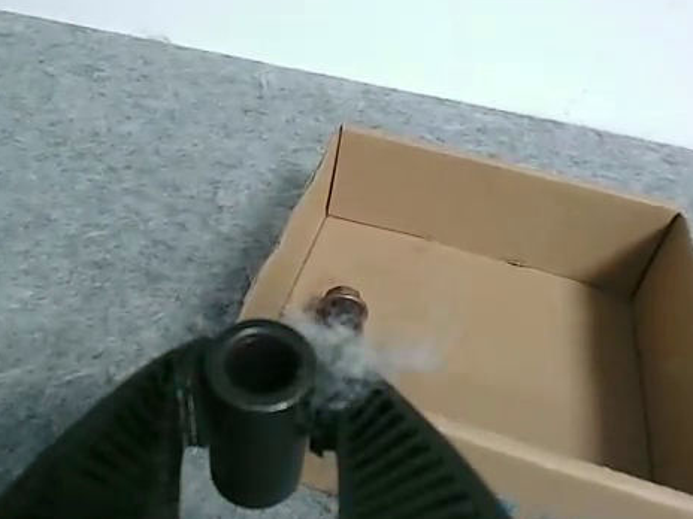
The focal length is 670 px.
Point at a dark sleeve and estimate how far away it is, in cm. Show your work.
Pixel: (254, 416)
Edges: (180, 406), (311, 418)
Span in pixels = sqrt((311 - 180)**2 + (418 - 406)**2) = 132 px
Real span ~ 2.2 cm
Distance = focal length * real span / span in pixels = 670 * 2.2 / 132 = 11.2 cm
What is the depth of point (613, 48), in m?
0.42
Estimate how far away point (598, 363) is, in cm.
28.2
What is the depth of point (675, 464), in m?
0.23
